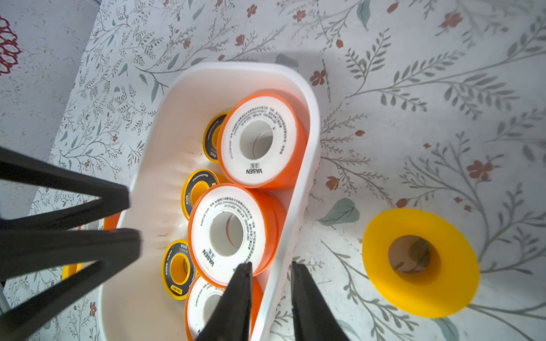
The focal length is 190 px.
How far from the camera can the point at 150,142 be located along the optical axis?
0.610 feet

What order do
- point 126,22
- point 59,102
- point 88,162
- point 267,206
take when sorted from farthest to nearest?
point 59,102, point 126,22, point 88,162, point 267,206

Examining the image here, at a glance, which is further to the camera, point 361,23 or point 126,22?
point 126,22

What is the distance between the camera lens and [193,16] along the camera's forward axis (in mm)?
308

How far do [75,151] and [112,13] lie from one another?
0.32 meters

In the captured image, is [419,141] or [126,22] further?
[126,22]

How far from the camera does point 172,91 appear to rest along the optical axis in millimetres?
187

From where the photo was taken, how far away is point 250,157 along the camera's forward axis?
0.15m

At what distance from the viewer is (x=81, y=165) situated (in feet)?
1.24

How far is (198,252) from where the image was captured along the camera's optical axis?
0.15m

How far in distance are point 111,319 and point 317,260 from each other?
0.618 feet

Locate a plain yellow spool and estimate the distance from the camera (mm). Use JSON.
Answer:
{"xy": [384, 250], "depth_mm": 124}

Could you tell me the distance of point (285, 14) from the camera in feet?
0.75

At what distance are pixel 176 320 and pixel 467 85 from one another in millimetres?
322

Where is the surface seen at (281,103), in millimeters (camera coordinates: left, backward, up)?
(-9, -147, 45)

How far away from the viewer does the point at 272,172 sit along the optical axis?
14.0cm

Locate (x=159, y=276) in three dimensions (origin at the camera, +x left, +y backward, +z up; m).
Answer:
(0.121, -0.208, -0.112)

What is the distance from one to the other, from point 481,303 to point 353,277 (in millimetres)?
74
